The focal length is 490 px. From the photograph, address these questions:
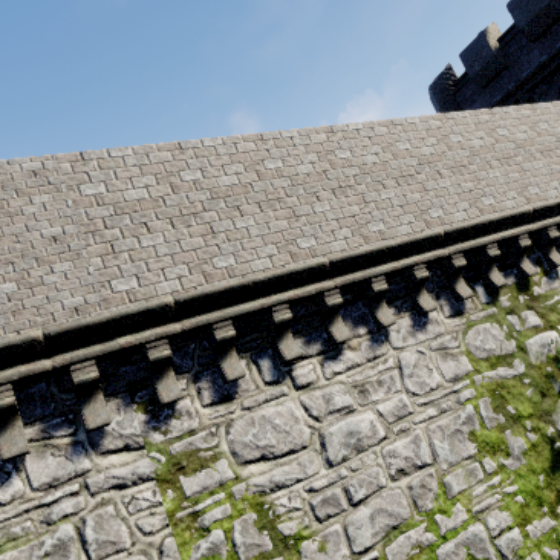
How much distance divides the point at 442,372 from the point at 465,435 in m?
1.12

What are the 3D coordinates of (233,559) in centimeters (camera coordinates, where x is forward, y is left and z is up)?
(632, 64, -372)

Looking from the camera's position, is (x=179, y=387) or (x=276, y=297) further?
(x=276, y=297)

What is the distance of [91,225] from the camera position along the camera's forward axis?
263 inches

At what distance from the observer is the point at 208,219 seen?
7.48 metres

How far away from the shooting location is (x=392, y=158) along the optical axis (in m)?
9.63

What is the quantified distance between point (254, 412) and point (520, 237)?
22.6 feet

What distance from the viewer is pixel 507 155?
11.2 m

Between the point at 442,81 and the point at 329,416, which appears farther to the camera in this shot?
the point at 442,81

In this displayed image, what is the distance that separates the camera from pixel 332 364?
8.02 m

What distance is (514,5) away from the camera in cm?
1985

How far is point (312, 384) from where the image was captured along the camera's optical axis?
7.74 m

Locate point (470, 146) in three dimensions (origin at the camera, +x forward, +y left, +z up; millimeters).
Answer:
(10744, -3975, 2797)

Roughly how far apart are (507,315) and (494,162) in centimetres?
331

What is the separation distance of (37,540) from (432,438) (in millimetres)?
6097

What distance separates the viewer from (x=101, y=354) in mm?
6197

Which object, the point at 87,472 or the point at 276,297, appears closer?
the point at 87,472

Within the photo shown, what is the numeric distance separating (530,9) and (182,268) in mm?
19145

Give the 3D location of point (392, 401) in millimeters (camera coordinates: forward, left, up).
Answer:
(8232, -1848, -2052)

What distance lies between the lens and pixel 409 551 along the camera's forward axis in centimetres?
738

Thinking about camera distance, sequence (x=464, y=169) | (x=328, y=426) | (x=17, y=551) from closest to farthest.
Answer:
1. (x=17, y=551)
2. (x=328, y=426)
3. (x=464, y=169)

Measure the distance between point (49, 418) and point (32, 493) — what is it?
0.90m

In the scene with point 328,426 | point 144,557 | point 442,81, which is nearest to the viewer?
point 144,557
